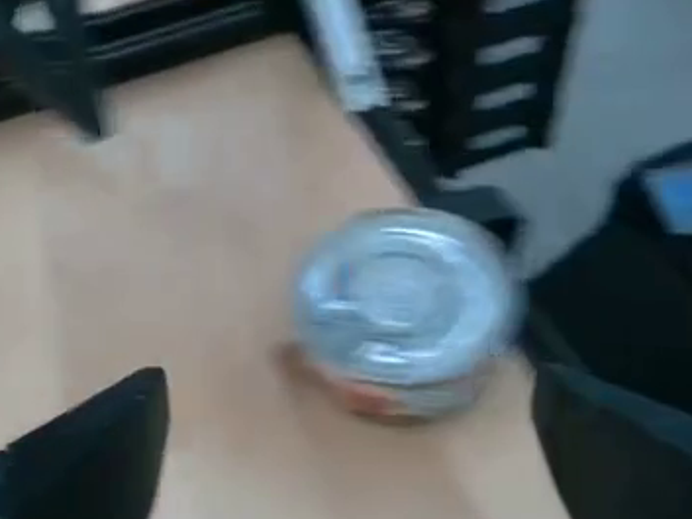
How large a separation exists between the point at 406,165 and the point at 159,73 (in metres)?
0.194

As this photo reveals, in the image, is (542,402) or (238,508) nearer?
(542,402)

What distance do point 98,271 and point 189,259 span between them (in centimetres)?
4.7

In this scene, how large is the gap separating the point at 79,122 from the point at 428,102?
37.1cm

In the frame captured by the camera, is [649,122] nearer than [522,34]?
No

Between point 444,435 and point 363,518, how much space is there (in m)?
0.043

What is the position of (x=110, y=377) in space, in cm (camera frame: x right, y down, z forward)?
(-10.3, 5.1, 26.8)

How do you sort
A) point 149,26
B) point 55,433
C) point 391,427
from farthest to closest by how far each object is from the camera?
point 149,26
point 391,427
point 55,433

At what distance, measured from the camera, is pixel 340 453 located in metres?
0.237

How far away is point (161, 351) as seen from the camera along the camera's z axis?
0.901 ft

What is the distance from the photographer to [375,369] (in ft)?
0.757

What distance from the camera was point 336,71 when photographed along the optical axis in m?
0.382

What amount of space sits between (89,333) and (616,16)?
2010mm

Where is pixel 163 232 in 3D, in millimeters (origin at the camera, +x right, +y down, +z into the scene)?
(-95, -14, 324)

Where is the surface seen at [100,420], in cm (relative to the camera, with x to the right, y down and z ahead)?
(-3.2, 2.1, 8.1)

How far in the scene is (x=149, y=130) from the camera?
383 millimetres

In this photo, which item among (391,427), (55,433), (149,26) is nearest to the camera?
(55,433)

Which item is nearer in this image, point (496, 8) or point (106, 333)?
point (106, 333)

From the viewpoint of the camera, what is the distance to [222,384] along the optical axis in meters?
0.261

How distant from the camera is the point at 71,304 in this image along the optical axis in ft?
0.975

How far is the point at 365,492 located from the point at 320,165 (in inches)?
7.18

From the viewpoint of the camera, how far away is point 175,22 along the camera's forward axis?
43.9 cm

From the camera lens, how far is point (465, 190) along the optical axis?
0.316 m
